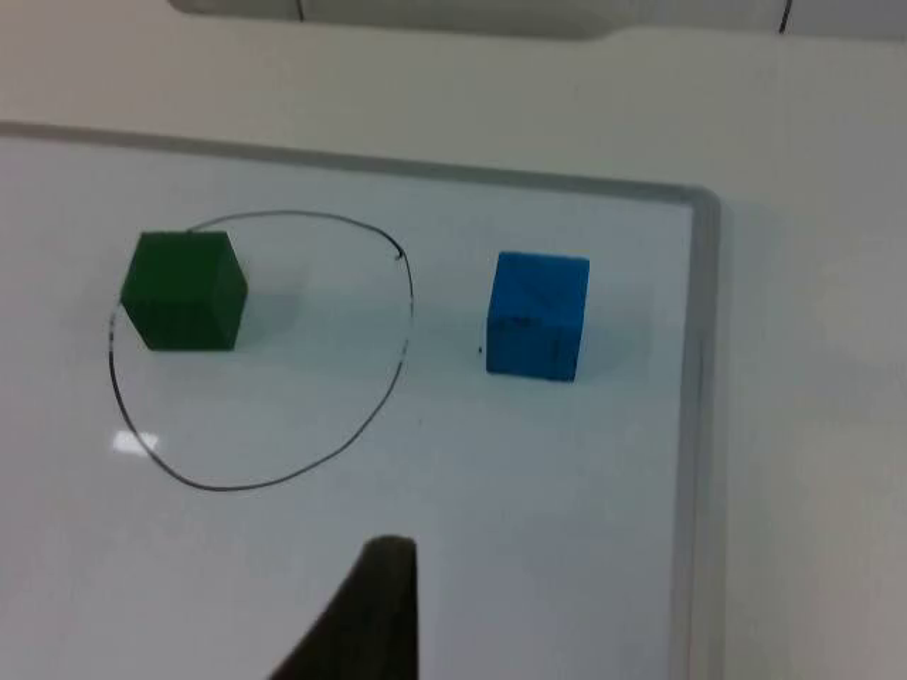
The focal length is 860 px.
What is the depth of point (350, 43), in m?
0.684
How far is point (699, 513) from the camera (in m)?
0.418
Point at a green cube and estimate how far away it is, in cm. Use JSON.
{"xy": [184, 289], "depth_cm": 45.5}
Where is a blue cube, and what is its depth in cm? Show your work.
Position in the image: (537, 316)
Edges: (529, 377), (542, 254)
Apparent size = √((542 - 529)² + (377 - 254)²) = 124 px
True size ≈ 6.6 cm
Distance = focal length × true size / apparent size = 860 × 6.6 / 124 = 45.8 cm
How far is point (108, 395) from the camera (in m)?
0.478
